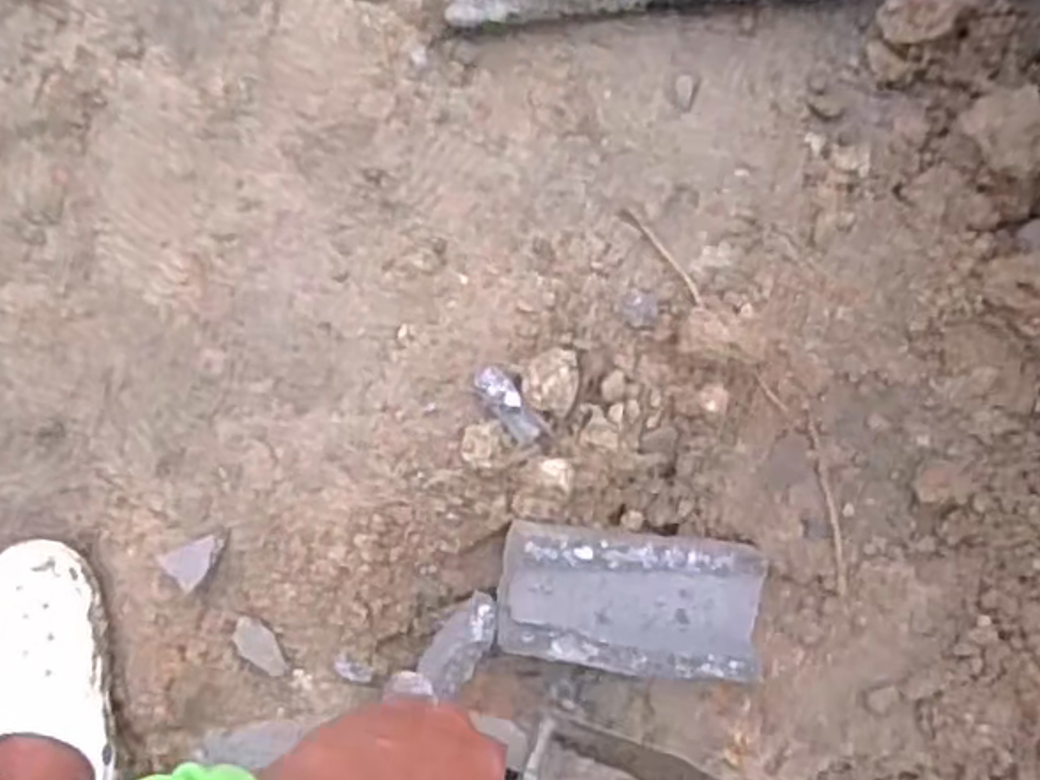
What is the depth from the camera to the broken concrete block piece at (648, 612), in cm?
81.2
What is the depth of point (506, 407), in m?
0.812
